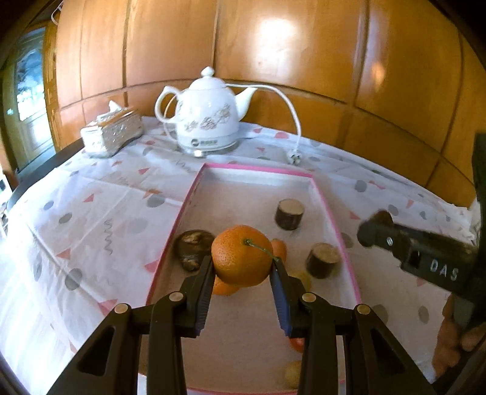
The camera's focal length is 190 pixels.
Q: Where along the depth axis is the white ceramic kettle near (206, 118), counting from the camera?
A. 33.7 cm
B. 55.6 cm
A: A
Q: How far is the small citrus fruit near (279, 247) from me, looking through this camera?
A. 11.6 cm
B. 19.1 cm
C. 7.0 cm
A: B
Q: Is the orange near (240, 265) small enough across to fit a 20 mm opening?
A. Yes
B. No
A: B
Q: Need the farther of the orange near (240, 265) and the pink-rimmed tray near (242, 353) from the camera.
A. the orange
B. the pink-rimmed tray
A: B
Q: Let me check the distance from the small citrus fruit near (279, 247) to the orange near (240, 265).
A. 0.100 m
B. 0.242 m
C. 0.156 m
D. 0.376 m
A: A
